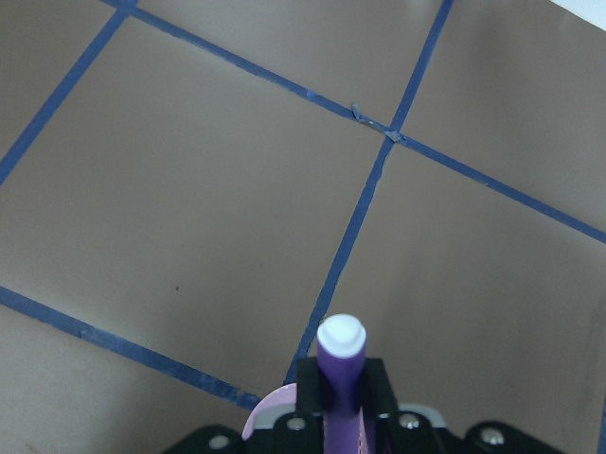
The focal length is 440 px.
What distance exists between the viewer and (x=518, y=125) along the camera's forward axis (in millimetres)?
405

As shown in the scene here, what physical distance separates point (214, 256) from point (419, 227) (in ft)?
0.541

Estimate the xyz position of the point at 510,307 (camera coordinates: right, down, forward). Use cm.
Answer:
(16.5, 6.4, 35.2)

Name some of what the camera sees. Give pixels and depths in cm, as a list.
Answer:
- purple pen (338,379): 15.0 cm

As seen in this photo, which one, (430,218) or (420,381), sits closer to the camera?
(420,381)

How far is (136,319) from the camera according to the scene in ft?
0.972

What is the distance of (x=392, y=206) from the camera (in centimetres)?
35.7

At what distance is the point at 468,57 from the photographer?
41.7 cm

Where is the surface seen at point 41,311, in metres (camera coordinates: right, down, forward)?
(-0.173, 0.054, 0.286)

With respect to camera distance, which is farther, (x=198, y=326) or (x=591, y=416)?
(x=591, y=416)

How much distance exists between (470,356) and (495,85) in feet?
0.825

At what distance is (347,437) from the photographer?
16.6 centimetres

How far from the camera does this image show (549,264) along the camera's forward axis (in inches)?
14.58

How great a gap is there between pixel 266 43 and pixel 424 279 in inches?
9.42

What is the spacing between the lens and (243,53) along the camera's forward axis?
14.60 inches

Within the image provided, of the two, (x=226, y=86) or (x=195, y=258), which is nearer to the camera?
(x=195, y=258)

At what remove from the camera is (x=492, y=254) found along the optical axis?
362 millimetres

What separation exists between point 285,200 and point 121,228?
0.120 metres
